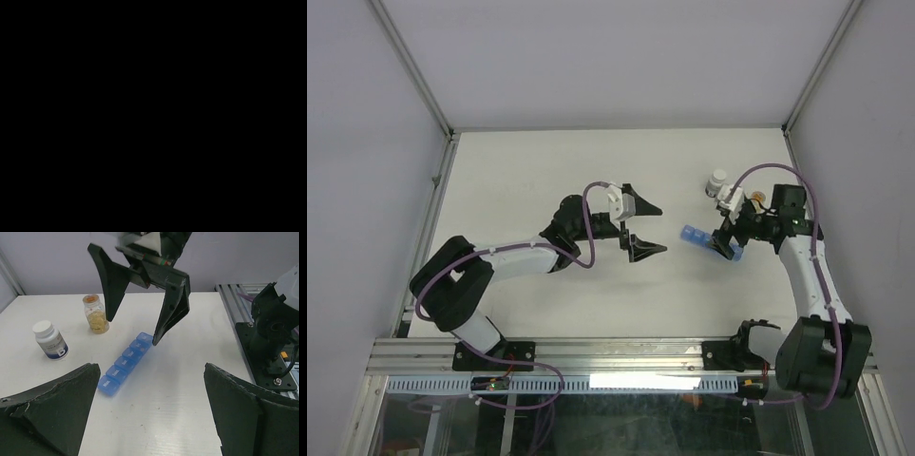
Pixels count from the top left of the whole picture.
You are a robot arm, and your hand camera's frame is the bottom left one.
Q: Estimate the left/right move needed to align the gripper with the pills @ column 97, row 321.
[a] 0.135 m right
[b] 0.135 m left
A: b
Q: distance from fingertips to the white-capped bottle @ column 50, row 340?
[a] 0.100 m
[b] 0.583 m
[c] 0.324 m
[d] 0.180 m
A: c
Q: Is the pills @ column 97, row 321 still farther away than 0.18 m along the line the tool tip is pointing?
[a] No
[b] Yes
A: b
